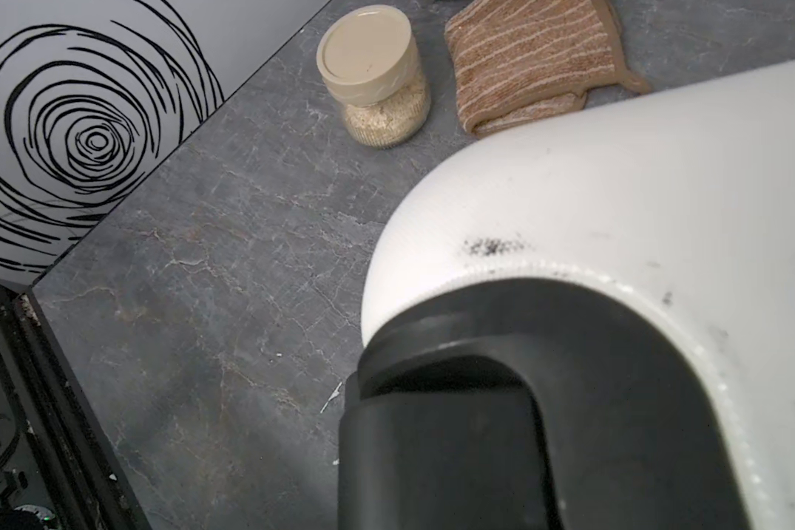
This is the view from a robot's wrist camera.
The width of the round beige container @ [368, 55] is 7 cm.
The striped cloth @ [535, 40] has a depth from the camera of 41 cm.
Relative to the camera, the round beige container @ [368, 55] sits at a depth of 39 cm.
